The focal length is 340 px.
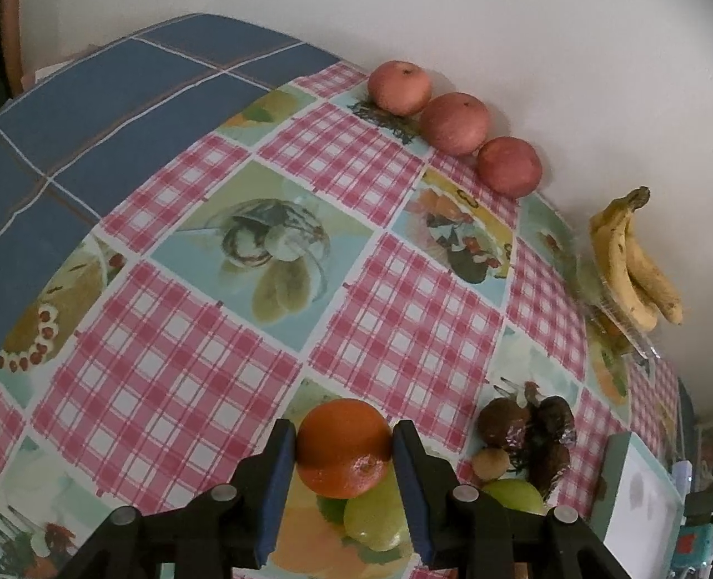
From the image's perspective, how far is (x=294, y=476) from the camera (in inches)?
6.29

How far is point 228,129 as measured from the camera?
25.8cm

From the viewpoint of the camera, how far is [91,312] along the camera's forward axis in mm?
155

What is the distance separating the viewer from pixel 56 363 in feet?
0.440

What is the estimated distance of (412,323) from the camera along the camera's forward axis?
0.235 metres

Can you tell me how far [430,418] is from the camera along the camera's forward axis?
20.7cm

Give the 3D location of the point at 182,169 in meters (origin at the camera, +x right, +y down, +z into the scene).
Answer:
(-0.129, -0.096, 0.224)

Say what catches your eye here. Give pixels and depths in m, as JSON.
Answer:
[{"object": "checked tablecloth", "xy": [166, 369], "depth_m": 0.161}]

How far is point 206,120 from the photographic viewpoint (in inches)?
10.07

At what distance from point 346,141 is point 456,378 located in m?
0.227

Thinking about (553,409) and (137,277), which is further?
(553,409)

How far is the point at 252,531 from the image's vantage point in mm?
56

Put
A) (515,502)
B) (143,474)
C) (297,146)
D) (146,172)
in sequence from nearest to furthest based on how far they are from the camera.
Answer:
(143,474) → (515,502) → (146,172) → (297,146)

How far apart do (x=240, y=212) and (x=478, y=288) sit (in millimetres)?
195

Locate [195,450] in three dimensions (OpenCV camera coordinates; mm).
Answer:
(-83, 81, 148)

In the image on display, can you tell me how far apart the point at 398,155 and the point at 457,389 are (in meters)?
0.224

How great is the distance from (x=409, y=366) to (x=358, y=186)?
0.491 ft

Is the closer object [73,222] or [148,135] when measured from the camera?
[73,222]
